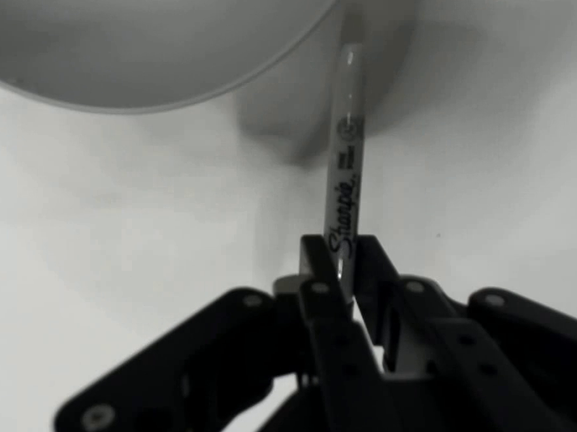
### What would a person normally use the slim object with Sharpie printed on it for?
Writing or drawing

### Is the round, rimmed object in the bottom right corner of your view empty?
It's at the top left, not bottom right.

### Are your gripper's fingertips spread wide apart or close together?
They are close together, on either side of the pen-like object's near end.

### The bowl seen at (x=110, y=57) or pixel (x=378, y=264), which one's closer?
pixel (x=378, y=264)

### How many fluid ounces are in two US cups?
16 fluid ounces

